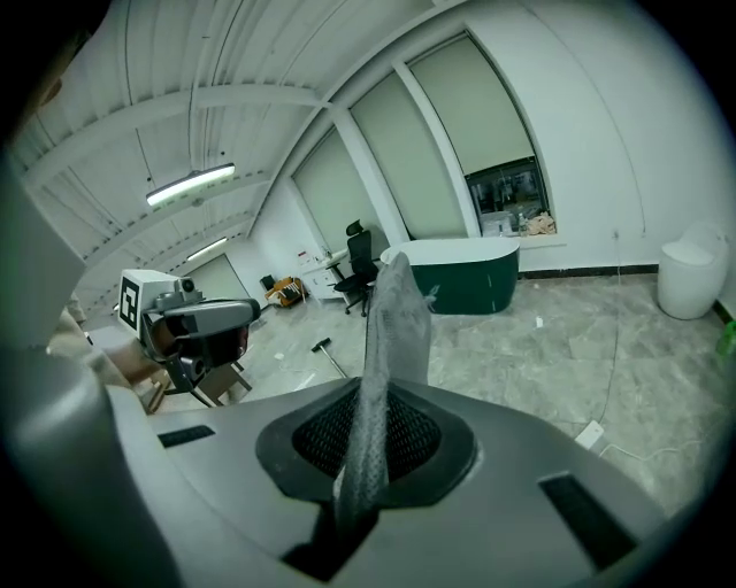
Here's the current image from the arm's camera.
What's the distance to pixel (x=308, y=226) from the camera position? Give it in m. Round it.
Its depth is about 3.14 metres.
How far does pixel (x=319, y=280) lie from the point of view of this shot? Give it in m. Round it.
It's 2.97 metres away.
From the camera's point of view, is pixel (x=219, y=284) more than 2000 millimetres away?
yes
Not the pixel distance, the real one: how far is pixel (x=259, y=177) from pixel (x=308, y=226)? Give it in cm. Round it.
~136 centimetres
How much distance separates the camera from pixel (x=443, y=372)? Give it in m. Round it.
1.05 metres from the camera.
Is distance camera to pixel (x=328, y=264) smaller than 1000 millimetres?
no
